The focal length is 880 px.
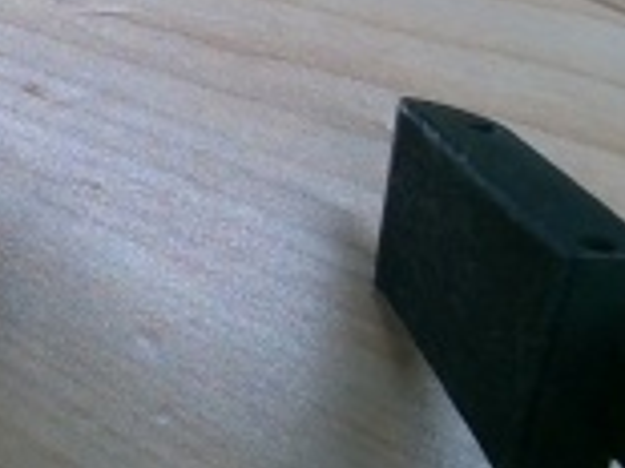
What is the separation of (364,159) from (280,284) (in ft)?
0.070

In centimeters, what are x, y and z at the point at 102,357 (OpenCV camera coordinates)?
(-2.4, 1.4, 10.1)

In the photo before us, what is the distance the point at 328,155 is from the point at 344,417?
34mm

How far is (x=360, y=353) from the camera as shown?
10.8 cm

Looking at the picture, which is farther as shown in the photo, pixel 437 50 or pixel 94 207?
pixel 437 50

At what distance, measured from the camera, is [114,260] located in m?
0.106

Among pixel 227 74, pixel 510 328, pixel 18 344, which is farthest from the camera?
pixel 227 74

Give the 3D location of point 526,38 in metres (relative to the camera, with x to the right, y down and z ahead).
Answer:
(0.030, -0.028, 0.133)

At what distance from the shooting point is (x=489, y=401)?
0.268 ft

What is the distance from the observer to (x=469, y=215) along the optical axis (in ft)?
0.274

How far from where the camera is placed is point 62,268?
0.104 m

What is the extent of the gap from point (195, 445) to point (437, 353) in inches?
1.12

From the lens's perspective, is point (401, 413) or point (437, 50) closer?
point (401, 413)

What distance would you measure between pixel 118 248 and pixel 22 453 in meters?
0.027

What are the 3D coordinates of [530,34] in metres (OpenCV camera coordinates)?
(0.030, -0.029, 0.133)

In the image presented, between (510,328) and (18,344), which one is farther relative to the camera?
(18,344)

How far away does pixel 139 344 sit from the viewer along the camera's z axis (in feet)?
0.337

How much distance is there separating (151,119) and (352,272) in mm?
32

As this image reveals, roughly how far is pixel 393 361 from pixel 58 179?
4.6cm

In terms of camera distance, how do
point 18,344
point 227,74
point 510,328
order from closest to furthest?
point 510,328
point 18,344
point 227,74

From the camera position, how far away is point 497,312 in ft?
0.265

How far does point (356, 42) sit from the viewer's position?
0.127m

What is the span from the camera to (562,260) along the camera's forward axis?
0.073 meters
